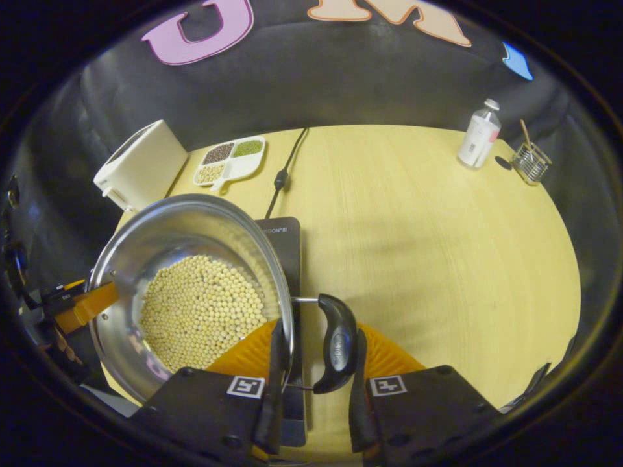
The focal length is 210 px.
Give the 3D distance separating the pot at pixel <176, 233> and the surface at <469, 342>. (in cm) About 40.8 centimeters
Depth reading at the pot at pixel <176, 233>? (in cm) About 20.8 centimeters
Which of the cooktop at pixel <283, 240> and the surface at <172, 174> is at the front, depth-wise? The cooktop at pixel <283, 240>
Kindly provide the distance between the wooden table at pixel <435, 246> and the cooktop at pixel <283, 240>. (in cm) About 21.5 centimeters
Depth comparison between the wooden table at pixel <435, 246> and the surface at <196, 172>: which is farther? The surface at <196, 172>
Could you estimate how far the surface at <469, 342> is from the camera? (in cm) About 18.3 centimeters
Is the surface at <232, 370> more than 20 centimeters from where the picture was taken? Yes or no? No
